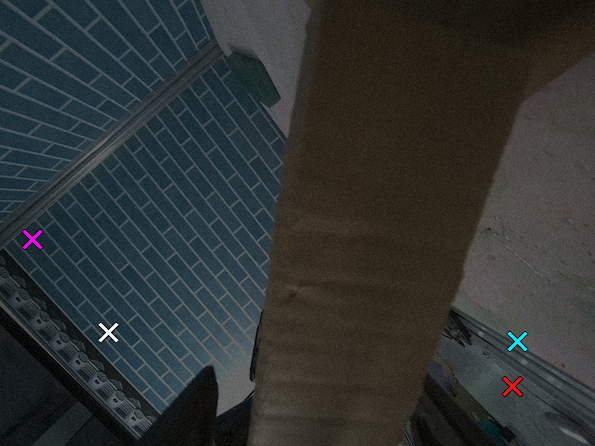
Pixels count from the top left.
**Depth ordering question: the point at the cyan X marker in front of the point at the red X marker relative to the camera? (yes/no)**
yes

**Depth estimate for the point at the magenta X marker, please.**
about 75.2 centimeters

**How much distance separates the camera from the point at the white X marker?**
about 77.0 centimeters

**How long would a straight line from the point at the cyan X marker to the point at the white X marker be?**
about 97.5 centimeters

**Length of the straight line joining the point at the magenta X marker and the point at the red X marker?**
about 118.4 centimeters

